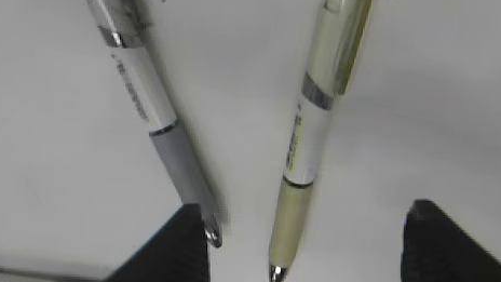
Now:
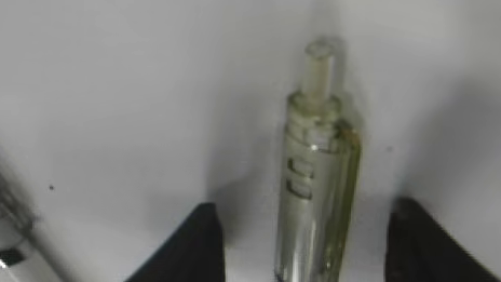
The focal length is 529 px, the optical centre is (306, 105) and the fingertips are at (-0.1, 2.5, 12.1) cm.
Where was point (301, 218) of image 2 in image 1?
[329, 27]
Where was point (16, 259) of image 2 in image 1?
[131, 45]
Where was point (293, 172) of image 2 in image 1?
out of view
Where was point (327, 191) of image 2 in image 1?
[350, 11]
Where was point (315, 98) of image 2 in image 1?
out of view
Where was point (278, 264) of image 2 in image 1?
[308, 63]
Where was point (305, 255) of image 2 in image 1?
[327, 55]
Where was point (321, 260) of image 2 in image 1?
[337, 63]
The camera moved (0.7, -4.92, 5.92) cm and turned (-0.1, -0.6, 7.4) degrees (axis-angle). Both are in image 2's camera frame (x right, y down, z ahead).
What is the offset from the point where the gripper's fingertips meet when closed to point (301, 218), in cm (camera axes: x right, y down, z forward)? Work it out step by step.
In image 1: (329, 27)
Lens distortion: small
With the camera's turn undone = (329, 27) rotated by (0.1, 0.6, -7.4) degrees = (324, 23)
Disparity in y = 23 − 218 = -195 px
Pixels from centre = 23 − 105 = -82 px
Depth = (focal length × move down − pixels from centre × move ahead) / disparity = (529 × (-4.92) − (-82) × 5.92) / (-195) = (-2602.68 − (-485.44)) / (-195) = -2117.24 / (-195) = 10.9 cm
Right of the camera = (x − centre x) × depth / focal length = (301 − 306) × 10.9 / 529 = -0.1 cm
Down from the camera = (y − centre y) × depth / focal length = (218 − 105) × 10.9 / 529 = 2.3 cm
Offset = (right, down, depth) − fingertips = (-0.1, 2.3, 10.9) − (-0.1, 2.5, 12.1) = (0.0, -0.2, -1.2) cm
Is that point where the fingertips would close? yes
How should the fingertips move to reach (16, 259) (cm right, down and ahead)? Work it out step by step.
In image 1: (131, 45)
Lens distortion: small
With the camera's turn undone = (131, 45) rotated by (0.1, 0.6, -7.4) degrees = (131, 67)
Disparity in y = 67 − 259 = -192 px
Pixels from centre = 67 − 105 = -38 px
Depth = (focal length × move down − pixels from centre × move ahead) / disparity = (529 × (-4.92) − (-38) × 5.92) / (-192) = (-2602.68 − (-224.96)) / (-192) = -2377.72 / (-192) = 12.4 cm
Right of the camera = (x − centre x) × depth / focal length = (16 − 306) × 12.4 / 529 = -6.8 cm
Down from the camera = (y − centre y) × depth / focal length = (259 − 105) × 12.4 / 529 = 3.6 cm
Offset = (right, down, depth) − fingertips = (-6.8, 3.6, 12.4) − (-0.1, 2.5, 12.1) = (-6.7, 1.1, 0.3) cm
Is that point where the fingertips would close? no
